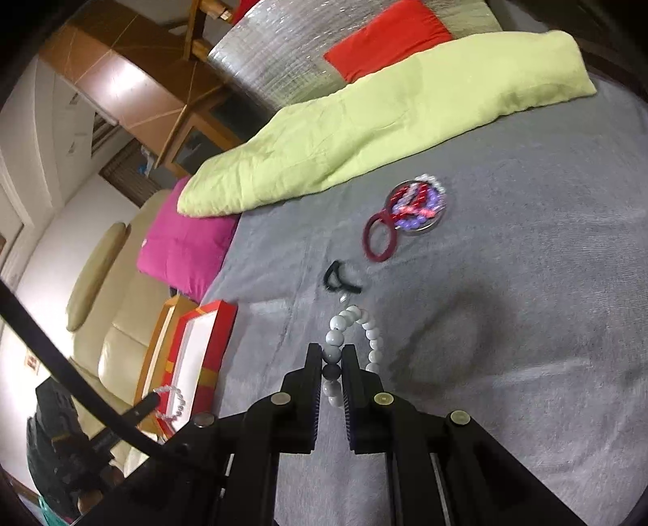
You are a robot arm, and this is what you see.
### Depth of the red box at column 195, row 348 from the viewer? Use centimeters. A rough figure will do.
I'd estimate 44 cm.

### Estimate the camera's range to the grey blanket at column 527, row 324. Use centimeters. A rough figure will do.
Roughly 12 cm from the viewpoint.

### depth of the spot at pixel column 147, row 318
Use centimeters. A rough figure will do.
The camera is 65 cm from the spot at pixel column 147, row 318.

### Please tell me the depth of the spot at pixel column 211, row 155 as seen from the camera. Use centimeters. A rough figure will do.
It's 87 cm away.

### I need the actual distance from the spot at pixel column 211, row 155 to the red box at column 195, row 348, not the on-screen one. Use centimeters. A rough figure will do.
roughly 84 cm

### From where the camera stands, is the spot at pixel column 464, row 314 or the spot at pixel column 255, row 116 closer?
the spot at pixel column 464, row 314

### From the camera's point of view, which is nearer: the spot at pixel column 292, row 86 or the spot at pixel column 317, row 200?
It's the spot at pixel column 317, row 200.

